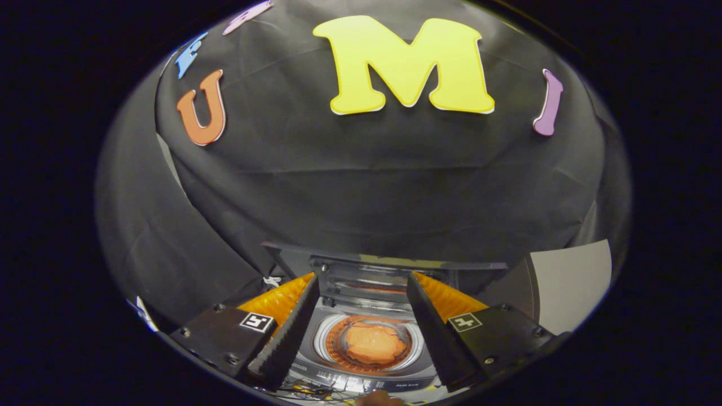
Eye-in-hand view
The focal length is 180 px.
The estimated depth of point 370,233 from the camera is 62.9 cm.
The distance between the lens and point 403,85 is 28.5 cm.
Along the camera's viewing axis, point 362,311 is 29.7 cm out.
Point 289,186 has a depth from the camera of 54.2 cm.
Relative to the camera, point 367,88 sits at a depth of 30.1 cm.
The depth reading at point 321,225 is 63.8 cm.
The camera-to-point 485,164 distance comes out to 39.7 cm.
